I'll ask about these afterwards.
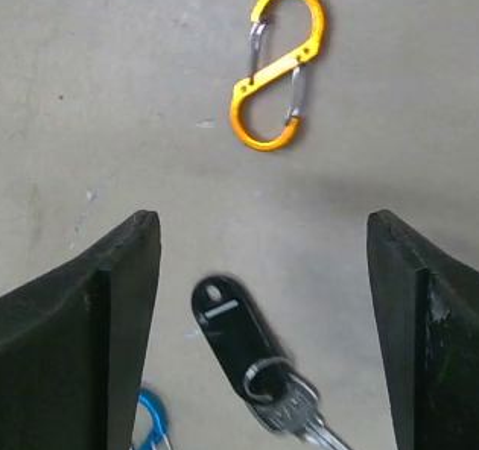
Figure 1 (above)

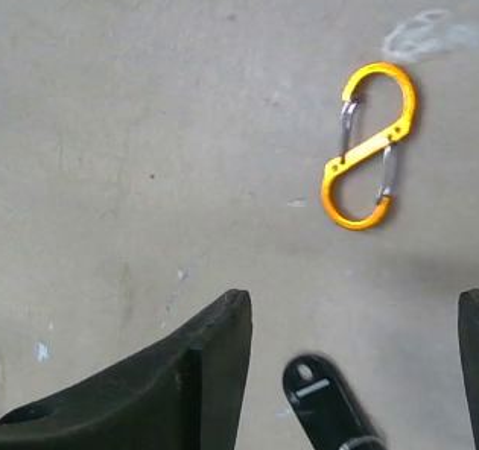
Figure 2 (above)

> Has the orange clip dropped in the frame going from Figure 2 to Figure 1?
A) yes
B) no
B) no
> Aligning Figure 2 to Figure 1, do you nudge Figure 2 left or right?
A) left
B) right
A) left
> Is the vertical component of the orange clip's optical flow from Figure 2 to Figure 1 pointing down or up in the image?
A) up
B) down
A) up
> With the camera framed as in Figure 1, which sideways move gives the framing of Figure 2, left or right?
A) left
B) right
A) left
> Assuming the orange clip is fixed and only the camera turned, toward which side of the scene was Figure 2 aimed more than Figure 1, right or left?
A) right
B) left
B) left
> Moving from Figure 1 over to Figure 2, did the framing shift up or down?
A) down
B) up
B) up
